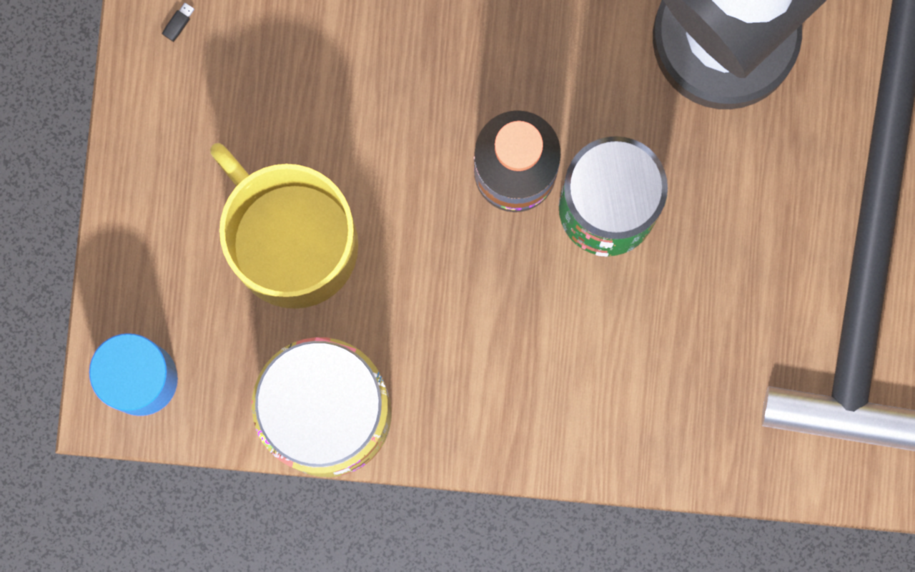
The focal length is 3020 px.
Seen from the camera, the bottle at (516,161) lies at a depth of 1.91 m.
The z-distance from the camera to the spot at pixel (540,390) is 2.03 m.
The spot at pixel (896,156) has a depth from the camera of 2.02 m.
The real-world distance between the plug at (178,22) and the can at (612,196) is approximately 0.34 m.
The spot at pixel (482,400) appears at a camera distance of 2.03 m.
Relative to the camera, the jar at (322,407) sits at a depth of 1.89 m.
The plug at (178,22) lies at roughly 2.04 m from the camera.
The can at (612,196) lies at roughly 1.92 m from the camera.
